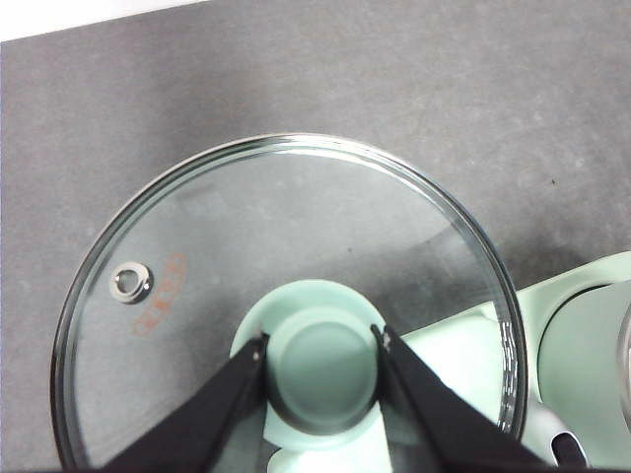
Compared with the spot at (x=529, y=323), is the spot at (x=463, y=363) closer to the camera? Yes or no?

Yes.

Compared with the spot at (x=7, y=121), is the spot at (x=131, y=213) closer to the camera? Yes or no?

Yes.

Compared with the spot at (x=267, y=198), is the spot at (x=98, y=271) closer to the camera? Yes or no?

Yes.

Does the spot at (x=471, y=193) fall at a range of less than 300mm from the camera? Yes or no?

No.

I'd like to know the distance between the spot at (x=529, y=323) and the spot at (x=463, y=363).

82mm or so.

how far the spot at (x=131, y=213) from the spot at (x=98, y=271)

It comes to 22mm.

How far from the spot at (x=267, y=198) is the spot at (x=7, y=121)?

roughly 237mm

